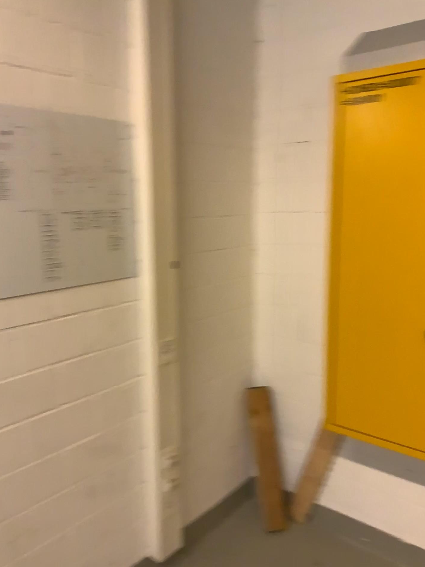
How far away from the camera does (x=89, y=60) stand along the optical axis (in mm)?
1560

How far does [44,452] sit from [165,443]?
61cm

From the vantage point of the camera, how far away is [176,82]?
6.35 feet

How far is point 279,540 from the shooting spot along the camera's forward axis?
2.23 m

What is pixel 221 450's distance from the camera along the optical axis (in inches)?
96.0

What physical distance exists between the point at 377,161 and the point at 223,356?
47.6 inches

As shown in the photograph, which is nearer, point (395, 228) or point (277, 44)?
point (395, 228)

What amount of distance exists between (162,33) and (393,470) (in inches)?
77.9

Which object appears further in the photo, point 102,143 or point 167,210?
point 167,210

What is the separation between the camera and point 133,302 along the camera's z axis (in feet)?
5.89

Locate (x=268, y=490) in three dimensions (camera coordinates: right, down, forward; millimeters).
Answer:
(270, 1005, 2328)

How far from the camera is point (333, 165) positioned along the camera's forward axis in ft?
5.42

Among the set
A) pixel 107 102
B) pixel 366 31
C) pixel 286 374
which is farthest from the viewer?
pixel 286 374

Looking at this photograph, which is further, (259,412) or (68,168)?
(259,412)

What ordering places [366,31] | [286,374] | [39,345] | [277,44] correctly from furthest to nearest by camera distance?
[286,374] > [277,44] > [366,31] > [39,345]

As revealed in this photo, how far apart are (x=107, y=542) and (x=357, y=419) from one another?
42.3 inches

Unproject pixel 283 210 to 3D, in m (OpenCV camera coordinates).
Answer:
(0.32, -0.33, 2.15)

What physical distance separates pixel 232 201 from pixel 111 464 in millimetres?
1267

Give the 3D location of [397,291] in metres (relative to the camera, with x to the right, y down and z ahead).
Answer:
(0.61, 0.03, 1.58)

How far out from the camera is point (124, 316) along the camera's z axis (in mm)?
1789

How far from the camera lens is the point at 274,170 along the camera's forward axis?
215 centimetres

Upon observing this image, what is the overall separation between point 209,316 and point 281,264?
414mm

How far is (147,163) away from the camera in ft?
5.70
